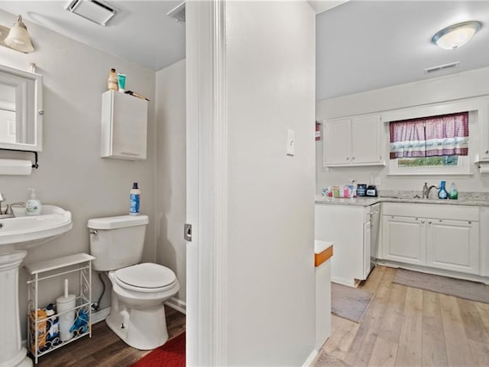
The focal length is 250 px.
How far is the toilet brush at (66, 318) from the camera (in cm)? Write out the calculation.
Opposite edges: (65, 296), (65, 341)
Real size parallel to the image plane ≈ 30.4 cm
Size in the image = 341 - 296 = 45 px
Distance = focal length * real size / size in the image = 250 * 30.4 / 45 = 168.9 cm
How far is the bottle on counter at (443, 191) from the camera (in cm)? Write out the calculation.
Opposite edges: (443, 180), (443, 199)
Real size parallel to the image plane ≈ 23.3 cm
Size in the image = 199 - 180 = 19 px
Distance = focal length * real size / size in the image = 250 * 23.3 / 19 = 306.6 cm
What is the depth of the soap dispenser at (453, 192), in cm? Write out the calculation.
Opposite edges: (453, 182), (453, 199)
Real size parallel to the image plane ≈ 20.8 cm
Size in the image = 199 - 182 = 17 px
Distance = focal length * real size / size in the image = 250 * 20.8 / 17 = 305.9 cm
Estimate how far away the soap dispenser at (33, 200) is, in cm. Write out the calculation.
Opposite edges: (33, 188), (33, 215)
Real size parallel to the image plane ≈ 17.3 cm
Size in the image = 215 - 188 = 27 px
Distance = focal length * real size / size in the image = 250 * 17.3 / 27 = 160.2 cm
